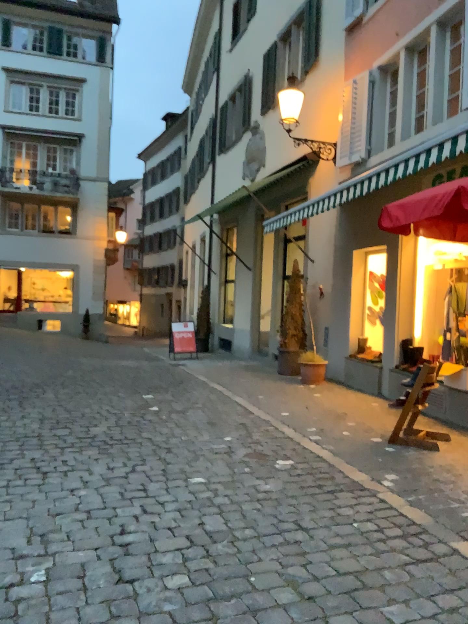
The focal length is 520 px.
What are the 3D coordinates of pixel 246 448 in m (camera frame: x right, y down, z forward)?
(0.12, 1.26, 4.54)

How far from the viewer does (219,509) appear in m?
3.21

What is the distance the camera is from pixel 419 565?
265 centimetres

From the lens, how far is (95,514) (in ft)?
10.1

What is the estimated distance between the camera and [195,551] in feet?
8.81

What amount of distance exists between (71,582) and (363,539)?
1565 mm

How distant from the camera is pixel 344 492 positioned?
11.8 feet

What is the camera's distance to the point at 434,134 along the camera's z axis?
410 cm

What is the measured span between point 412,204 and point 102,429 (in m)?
3.45

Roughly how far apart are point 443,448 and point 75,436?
328cm

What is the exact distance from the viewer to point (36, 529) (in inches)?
112

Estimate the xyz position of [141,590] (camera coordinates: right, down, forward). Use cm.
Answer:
(-41, 127, 232)

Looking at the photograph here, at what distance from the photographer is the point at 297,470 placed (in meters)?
4.03

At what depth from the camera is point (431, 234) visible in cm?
330

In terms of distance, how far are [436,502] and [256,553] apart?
1480 mm

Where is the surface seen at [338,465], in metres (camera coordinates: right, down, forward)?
(0.85, 1.29, 4.18)
